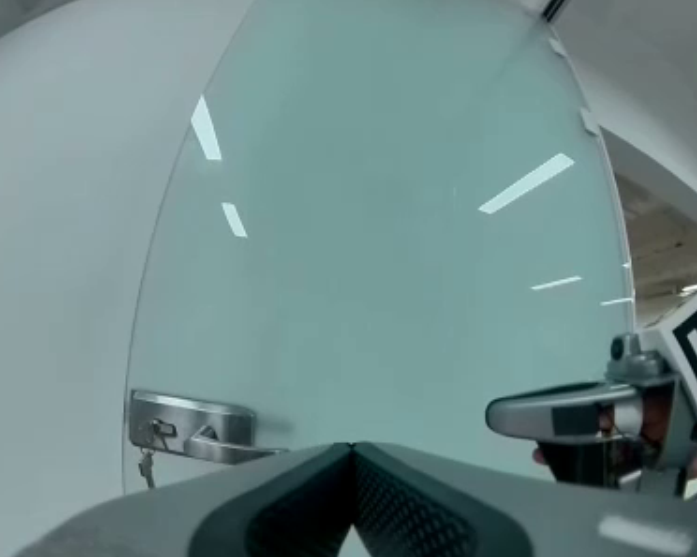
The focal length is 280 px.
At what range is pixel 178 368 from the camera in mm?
327

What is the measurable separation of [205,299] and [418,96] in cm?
51.2

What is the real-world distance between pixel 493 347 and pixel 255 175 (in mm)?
450

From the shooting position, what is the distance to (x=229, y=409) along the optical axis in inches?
12.72

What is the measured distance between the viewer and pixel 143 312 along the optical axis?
1.096 feet

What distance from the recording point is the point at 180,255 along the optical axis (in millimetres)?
356

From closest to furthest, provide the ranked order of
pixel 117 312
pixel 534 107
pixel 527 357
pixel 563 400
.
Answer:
pixel 563 400 < pixel 117 312 < pixel 527 357 < pixel 534 107

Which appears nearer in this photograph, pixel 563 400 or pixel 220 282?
pixel 563 400

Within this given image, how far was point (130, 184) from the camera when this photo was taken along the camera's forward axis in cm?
36.5

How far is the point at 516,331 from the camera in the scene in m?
0.43

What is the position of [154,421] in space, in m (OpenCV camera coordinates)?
(-0.253, 0.184, 0.298)

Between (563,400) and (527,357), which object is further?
(527,357)

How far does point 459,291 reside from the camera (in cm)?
41.8

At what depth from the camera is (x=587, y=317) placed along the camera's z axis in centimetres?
46.6

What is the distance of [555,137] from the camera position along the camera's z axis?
54.5 cm

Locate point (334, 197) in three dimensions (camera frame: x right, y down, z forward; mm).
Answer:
(-20, -119, 410)

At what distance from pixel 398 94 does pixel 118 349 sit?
0.62 meters

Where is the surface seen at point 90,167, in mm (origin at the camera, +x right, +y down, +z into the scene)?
(-428, -193, 359)

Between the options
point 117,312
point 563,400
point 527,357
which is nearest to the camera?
point 563,400

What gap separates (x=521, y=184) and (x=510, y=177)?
2.8 centimetres

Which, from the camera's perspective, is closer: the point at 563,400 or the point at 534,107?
the point at 563,400

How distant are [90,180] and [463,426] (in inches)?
27.99

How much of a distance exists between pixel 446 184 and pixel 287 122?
0.28 m
